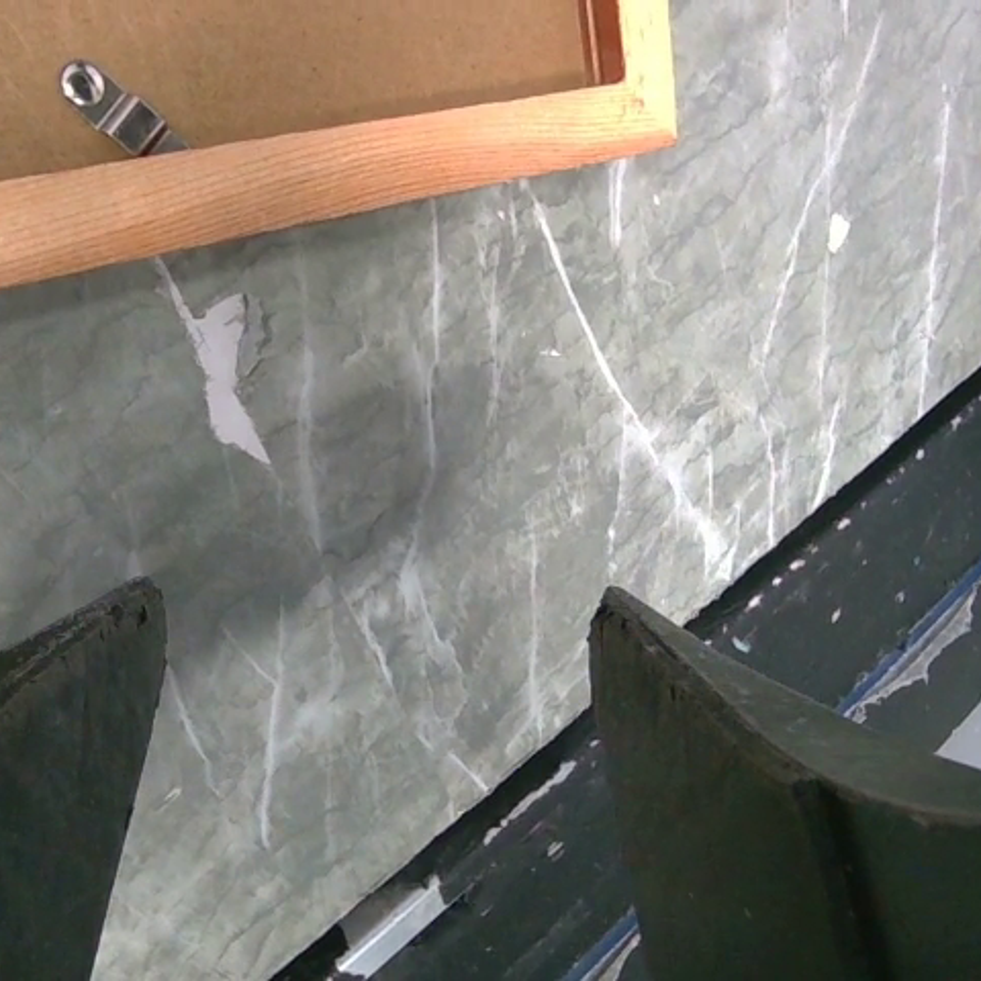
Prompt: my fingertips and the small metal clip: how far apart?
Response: Around 0.086 metres to the small metal clip.

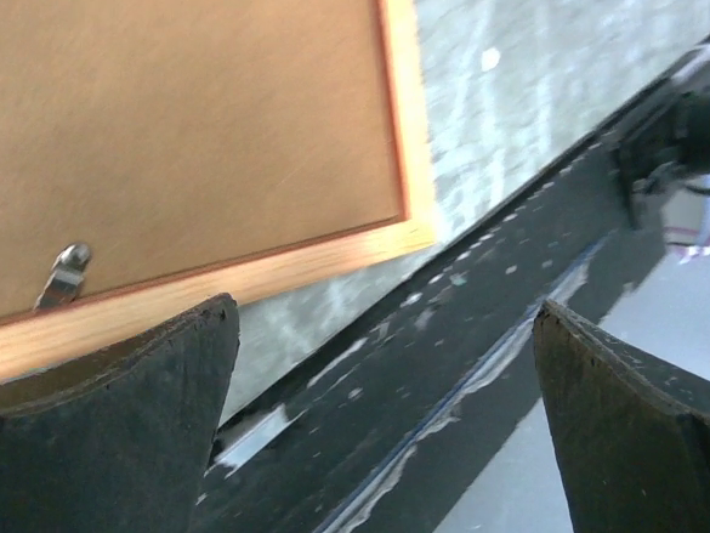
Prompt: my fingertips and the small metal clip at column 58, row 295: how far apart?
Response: Around 0.095 metres to the small metal clip at column 58, row 295.

